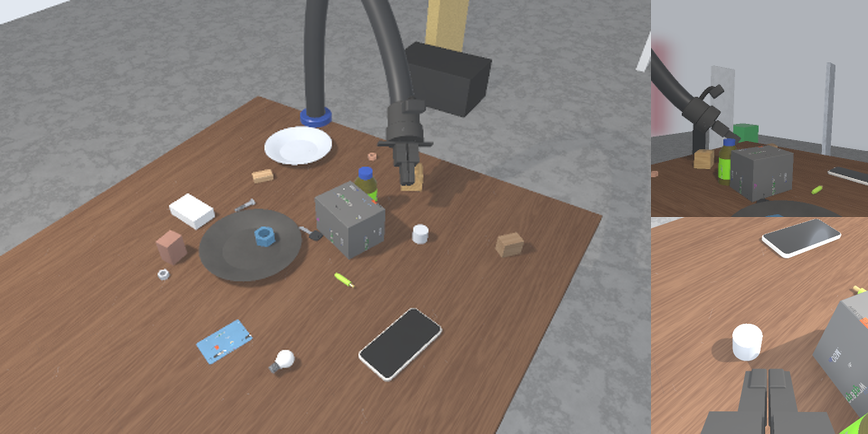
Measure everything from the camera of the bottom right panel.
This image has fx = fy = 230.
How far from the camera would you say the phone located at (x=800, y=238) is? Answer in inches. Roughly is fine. 16 inches.
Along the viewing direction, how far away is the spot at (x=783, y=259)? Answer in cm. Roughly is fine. 37 centimetres.
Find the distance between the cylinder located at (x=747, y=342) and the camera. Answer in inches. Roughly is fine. 9 inches.
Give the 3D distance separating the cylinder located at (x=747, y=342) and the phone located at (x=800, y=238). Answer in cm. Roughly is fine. 26 centimetres.
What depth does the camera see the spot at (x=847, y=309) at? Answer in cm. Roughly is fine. 19 centimetres.
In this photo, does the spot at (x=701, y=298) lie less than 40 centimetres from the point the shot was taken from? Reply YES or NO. YES.
